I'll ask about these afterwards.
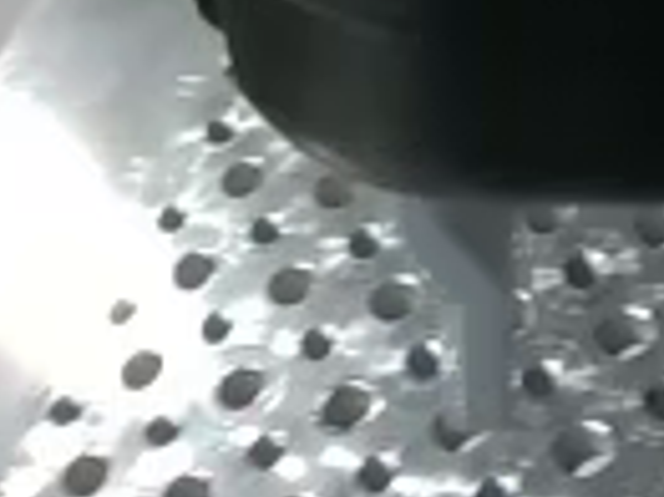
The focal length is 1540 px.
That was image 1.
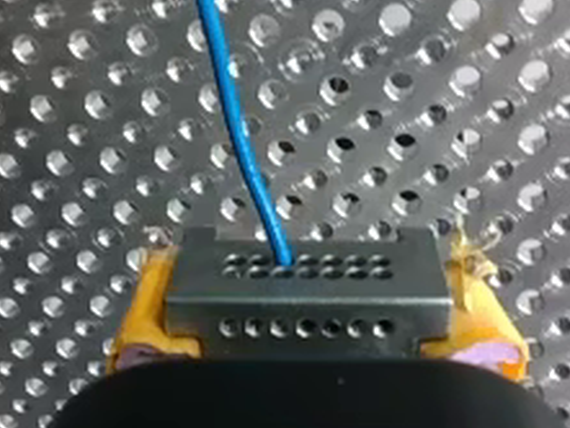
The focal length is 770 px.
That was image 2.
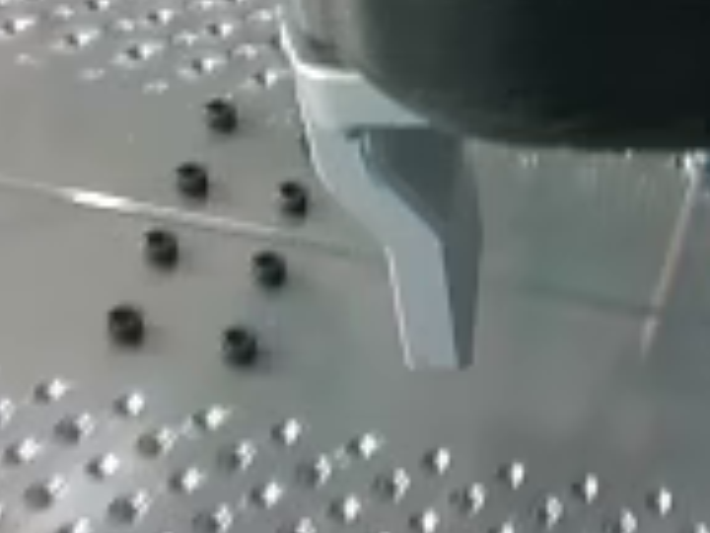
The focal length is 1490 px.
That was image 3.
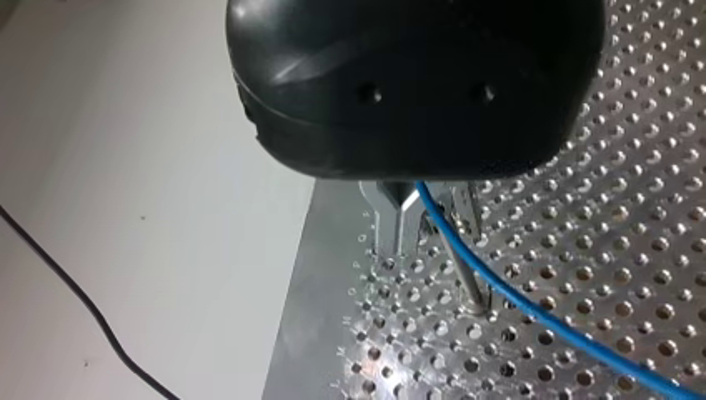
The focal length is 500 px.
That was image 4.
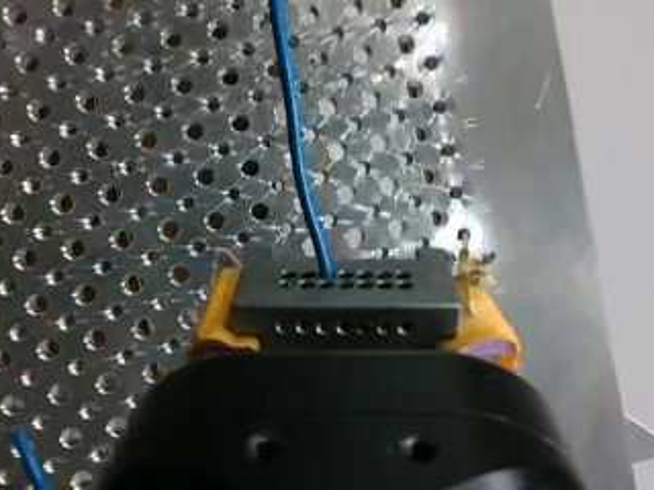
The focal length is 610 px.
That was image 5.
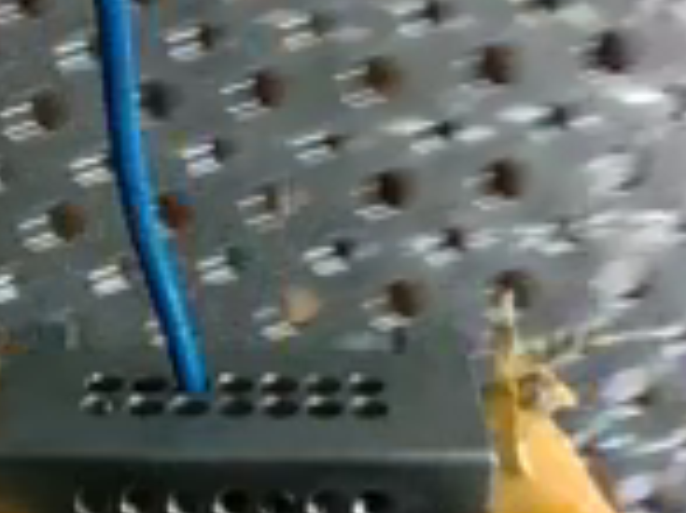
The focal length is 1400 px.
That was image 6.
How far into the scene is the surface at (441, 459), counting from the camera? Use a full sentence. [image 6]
The surface at (441, 459) sits 11.8 centimeters from the camera.
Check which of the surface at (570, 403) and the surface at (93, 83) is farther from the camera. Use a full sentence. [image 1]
Of the surface at (570, 403) and the surface at (93, 83), the more remote from the camera is the surface at (93, 83).
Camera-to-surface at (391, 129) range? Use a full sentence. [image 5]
Seen from the camera, the surface at (391, 129) lies at a depth of 28.2 centimeters.
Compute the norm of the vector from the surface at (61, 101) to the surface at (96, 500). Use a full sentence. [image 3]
Between the surface at (61, 101) and the surface at (96, 500), the distance is 15.2 centimeters.
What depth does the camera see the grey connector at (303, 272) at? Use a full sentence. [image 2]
The camera's distance to the grey connector at (303, 272) comes out to 12.7 centimeters.
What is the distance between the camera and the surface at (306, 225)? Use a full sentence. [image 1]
The camera is separated from the surface at (306, 225) by 26.7 centimeters.
